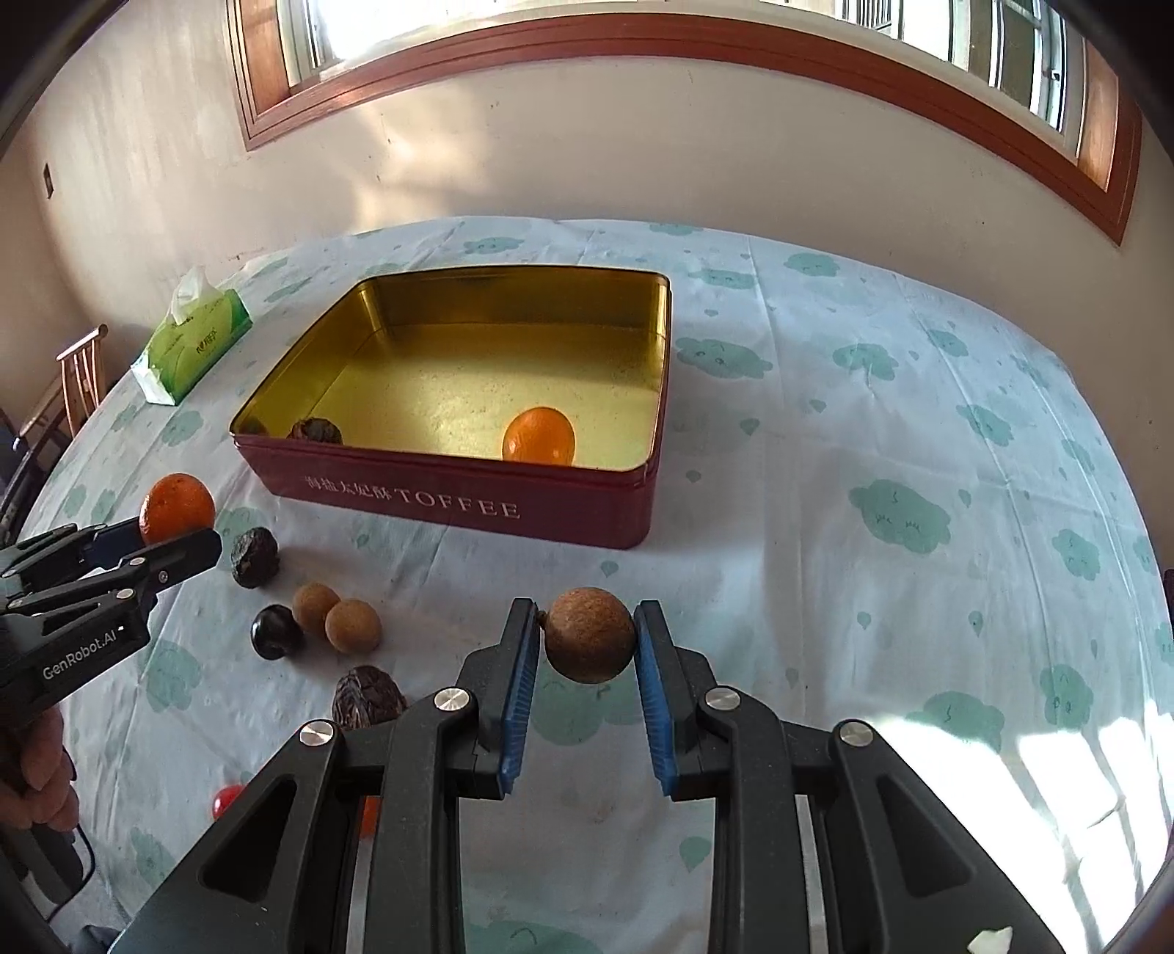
The dark wrinkled fruit at (254, 551) sits 18.0 cm from the camera.
The real-world width of the small round brown fruit at (588, 627) is close to 2.2 cm.
The camera sees the small round brown fruit at (588, 627) at a depth of 10.6 cm.
